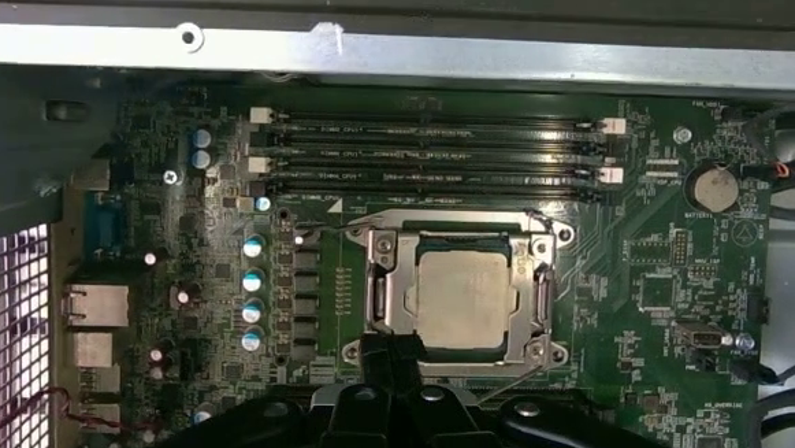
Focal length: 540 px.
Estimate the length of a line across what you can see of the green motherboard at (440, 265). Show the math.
Physical span: about 29.9 cm
Edges: (115, 243), (762, 287)
Span in pixels = sqrt((762 - 115)^2 + (287 - 243)^2) = 648 px
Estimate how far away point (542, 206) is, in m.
0.25
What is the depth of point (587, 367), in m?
0.25
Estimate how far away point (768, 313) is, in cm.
24.8
